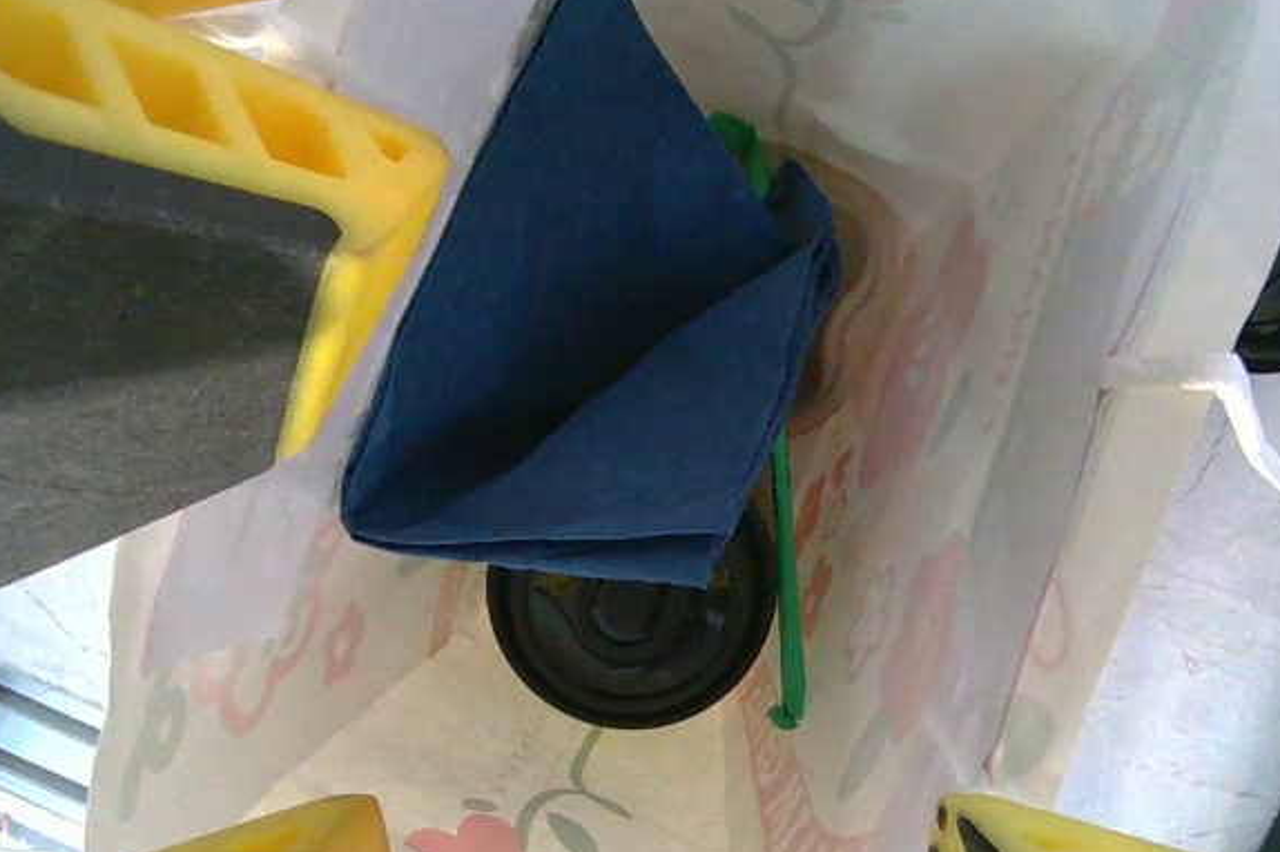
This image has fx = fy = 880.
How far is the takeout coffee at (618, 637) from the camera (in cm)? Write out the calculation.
Actual span ~ 8.2 cm
Opposite edges: (510, 664), (774, 599)
Apparent span = sqrt((774 - 510)**2 + (664 - 599)**2) = 272 px
Depth = focal length * actual span / apparent span = 880 * 8.2 / 272 = 26.5 cm
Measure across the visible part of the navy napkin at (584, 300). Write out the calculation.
Actual span ~ 7.5 cm
Opposite edges: (443, 237), (792, 395)
Apparent span = sqrt((792 - 443)**2 + (395 - 237)**2) = 383 px
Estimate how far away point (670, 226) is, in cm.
23.4
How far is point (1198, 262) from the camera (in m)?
0.114
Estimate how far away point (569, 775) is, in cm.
25.2
